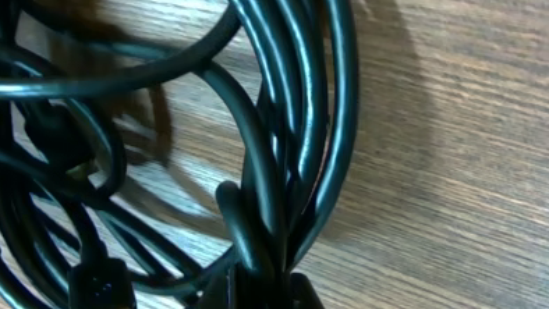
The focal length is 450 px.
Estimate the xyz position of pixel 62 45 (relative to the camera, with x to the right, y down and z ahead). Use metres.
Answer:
(-0.073, -0.038, 0.151)

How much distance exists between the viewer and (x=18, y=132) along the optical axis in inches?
6.75

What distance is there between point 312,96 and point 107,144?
75 mm

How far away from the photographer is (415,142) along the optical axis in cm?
11.8

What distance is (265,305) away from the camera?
0.09 meters

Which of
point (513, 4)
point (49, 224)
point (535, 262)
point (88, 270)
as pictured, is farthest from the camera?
point (49, 224)

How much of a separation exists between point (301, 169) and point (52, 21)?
10.0 cm

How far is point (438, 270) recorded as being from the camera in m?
0.13

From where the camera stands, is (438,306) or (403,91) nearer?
(403,91)

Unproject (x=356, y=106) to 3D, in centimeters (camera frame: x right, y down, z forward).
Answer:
(1.8, -1.1, 10.2)

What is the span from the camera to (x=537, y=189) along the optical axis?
0.11m

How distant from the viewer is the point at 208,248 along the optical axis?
0.16 metres

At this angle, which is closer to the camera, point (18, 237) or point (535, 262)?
point (535, 262)

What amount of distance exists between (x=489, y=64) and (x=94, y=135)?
120mm

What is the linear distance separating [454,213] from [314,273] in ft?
0.16

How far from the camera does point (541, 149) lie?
4.22 inches

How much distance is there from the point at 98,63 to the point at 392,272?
4.52 inches

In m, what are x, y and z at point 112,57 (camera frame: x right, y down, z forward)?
(-0.053, -0.032, 0.144)

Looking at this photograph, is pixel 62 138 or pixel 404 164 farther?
pixel 62 138

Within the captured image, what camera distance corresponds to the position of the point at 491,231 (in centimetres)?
12.0

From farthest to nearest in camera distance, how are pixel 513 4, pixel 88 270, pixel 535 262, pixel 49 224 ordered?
pixel 49 224
pixel 88 270
pixel 535 262
pixel 513 4

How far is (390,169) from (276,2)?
0.06m

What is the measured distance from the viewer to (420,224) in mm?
127
